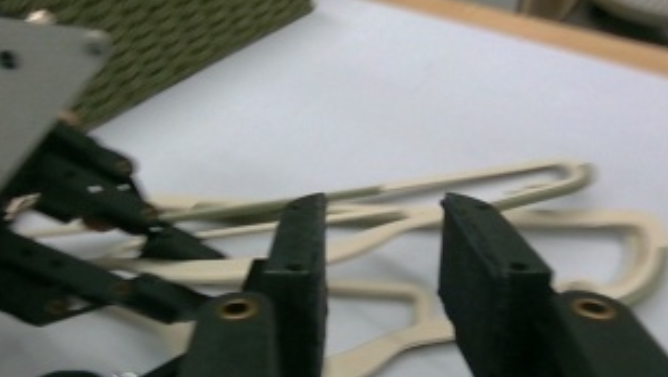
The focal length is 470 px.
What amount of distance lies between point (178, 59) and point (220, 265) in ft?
0.905

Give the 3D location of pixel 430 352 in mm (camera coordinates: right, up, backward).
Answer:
(48, -81, -230)

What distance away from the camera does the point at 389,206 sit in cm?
30.0

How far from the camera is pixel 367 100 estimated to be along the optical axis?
398 millimetres

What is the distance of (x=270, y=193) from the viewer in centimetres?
32.2

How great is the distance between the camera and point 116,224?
20.8 centimetres

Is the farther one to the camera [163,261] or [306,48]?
[306,48]

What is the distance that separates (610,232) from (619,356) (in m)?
0.254

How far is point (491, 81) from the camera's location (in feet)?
1.334

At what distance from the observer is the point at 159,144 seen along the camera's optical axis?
37.2 centimetres

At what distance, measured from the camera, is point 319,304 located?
78mm

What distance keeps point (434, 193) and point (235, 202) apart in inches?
5.19

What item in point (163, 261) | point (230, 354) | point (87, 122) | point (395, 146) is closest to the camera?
point (230, 354)

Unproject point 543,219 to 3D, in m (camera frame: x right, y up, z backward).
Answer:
(0.126, -0.019, -0.280)

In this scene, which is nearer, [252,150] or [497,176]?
[497,176]

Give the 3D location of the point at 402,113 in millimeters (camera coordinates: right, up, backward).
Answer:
(55, 60, -381)

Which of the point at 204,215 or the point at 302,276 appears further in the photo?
the point at 204,215

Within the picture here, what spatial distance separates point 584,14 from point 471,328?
2.037m

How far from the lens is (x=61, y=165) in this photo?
0.194m

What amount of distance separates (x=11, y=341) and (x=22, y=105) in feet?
0.571

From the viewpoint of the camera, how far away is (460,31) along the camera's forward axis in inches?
18.79

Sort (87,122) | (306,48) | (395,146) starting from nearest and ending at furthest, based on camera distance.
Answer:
1. (395,146)
2. (87,122)
3. (306,48)

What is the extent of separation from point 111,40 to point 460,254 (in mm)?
371
